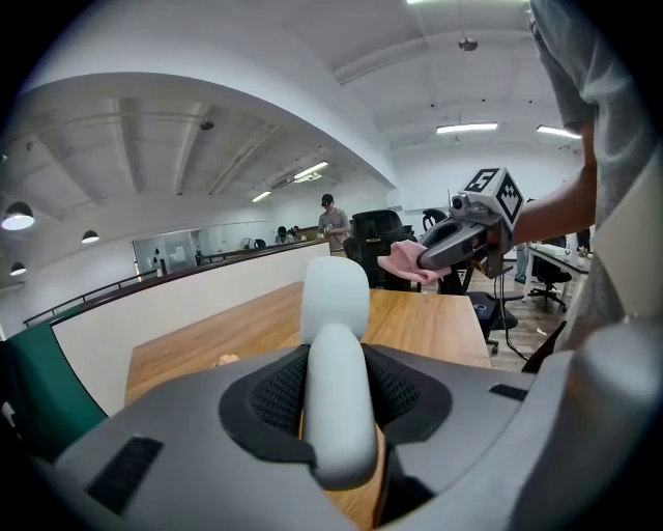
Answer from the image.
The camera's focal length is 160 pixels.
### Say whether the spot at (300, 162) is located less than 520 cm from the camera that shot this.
Yes.

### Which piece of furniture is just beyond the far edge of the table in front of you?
A black office chair is just beyond the far edge of the table.

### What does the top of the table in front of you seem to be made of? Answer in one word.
Wood

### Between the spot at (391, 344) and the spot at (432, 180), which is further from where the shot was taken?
The spot at (432, 180).

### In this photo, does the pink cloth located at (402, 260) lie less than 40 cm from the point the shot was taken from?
Yes.

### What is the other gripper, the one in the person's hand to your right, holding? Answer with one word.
Cloth

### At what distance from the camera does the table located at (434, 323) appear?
~42.1 cm.

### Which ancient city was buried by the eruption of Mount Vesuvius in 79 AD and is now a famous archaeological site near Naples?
The city was Pompeii.

